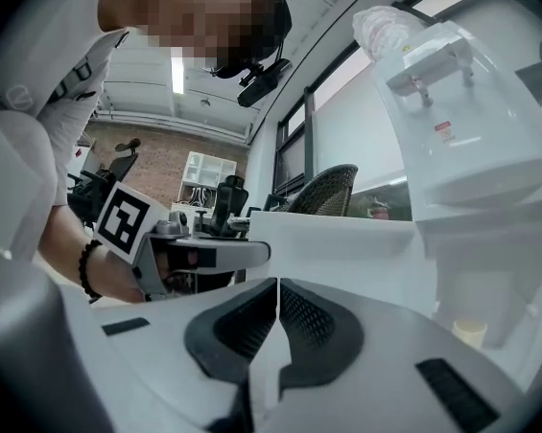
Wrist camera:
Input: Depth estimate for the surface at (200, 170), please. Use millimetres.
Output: 2729mm
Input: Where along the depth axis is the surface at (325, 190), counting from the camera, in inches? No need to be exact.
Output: 15in
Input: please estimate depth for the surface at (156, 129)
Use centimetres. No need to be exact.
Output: 262cm
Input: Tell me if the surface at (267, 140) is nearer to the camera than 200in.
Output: Yes
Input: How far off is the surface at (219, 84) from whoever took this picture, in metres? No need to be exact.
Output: 2.01m
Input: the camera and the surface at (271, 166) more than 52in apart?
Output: Yes
